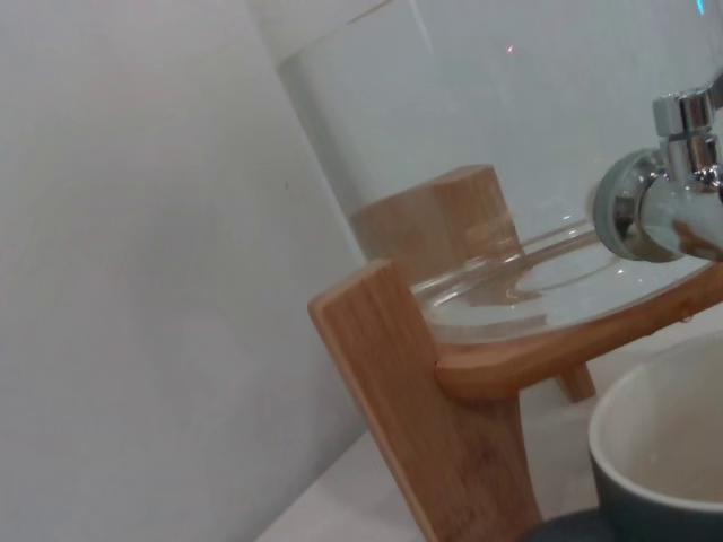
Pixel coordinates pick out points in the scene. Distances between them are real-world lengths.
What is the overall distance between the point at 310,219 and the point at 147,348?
140 mm

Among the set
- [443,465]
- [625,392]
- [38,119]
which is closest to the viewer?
[625,392]

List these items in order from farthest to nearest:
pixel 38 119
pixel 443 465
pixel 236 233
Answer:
pixel 236 233, pixel 38 119, pixel 443 465

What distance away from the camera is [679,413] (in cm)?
21.4

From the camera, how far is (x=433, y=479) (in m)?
0.244

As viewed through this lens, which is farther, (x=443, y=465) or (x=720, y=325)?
(x=720, y=325)

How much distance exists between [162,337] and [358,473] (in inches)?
5.48

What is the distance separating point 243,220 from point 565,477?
0.227 metres

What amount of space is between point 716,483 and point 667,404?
2.8 cm

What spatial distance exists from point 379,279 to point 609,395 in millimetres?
80

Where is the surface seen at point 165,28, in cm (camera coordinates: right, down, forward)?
(-10.6, -13.8, 39.0)

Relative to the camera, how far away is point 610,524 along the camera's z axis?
0.592 feet

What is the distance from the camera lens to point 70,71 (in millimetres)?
349

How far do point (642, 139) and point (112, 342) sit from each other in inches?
10.37

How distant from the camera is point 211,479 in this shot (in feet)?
1.266

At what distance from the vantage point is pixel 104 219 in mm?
354

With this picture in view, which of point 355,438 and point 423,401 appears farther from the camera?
point 355,438

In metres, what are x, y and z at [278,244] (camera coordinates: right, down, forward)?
(-0.047, -0.019, 0.431)

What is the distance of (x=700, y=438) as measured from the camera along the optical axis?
0.702 feet

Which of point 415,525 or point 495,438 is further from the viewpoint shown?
point 415,525

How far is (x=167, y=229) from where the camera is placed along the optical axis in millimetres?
379

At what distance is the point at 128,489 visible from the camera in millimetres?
353

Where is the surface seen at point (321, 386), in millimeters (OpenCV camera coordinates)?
(-21, 73, 445)
